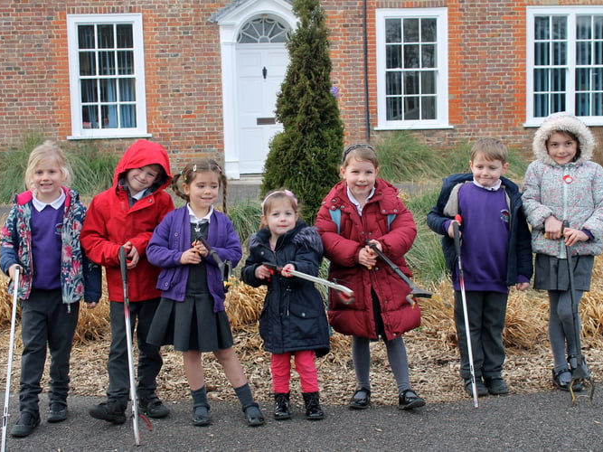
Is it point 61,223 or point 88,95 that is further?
point 88,95

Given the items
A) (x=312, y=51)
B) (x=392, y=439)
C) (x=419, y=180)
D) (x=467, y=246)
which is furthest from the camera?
(x=419, y=180)

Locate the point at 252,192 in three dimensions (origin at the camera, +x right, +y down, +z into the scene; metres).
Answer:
(-0.71, -0.49, 11.05)

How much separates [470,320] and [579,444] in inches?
42.4

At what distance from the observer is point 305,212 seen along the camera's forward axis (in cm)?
669

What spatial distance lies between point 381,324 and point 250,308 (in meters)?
1.62

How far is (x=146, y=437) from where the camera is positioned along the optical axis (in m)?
4.10

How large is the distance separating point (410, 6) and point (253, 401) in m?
10.8

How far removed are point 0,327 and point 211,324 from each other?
277cm

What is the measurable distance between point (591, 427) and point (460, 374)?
92 centimetres

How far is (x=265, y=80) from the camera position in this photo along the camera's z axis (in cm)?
1368

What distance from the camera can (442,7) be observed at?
45.0ft

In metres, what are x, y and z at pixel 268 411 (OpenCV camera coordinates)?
(-0.20, 1.09, 4.48)

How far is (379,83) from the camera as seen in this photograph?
1379 centimetres

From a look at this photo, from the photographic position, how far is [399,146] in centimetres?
1291

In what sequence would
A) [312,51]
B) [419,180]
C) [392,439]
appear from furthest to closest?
[419,180] → [312,51] → [392,439]

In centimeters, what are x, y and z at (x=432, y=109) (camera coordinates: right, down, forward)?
(243, -215, 1420)

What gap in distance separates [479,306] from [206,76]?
9605 mm

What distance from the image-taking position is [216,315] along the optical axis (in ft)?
14.1

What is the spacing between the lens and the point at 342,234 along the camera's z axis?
14.8 ft

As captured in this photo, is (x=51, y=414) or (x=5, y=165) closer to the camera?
(x=51, y=414)

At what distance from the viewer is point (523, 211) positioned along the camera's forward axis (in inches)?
185

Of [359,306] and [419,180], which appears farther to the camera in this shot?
[419,180]
